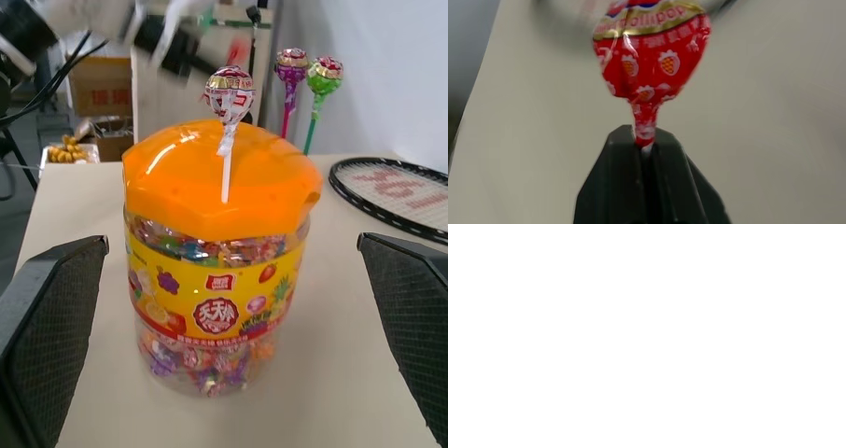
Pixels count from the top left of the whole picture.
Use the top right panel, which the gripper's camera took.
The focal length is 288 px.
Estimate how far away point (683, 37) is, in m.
0.072
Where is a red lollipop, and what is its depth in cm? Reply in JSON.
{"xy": [651, 48], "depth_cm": 7.2}
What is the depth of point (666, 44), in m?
0.071
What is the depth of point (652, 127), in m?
0.078
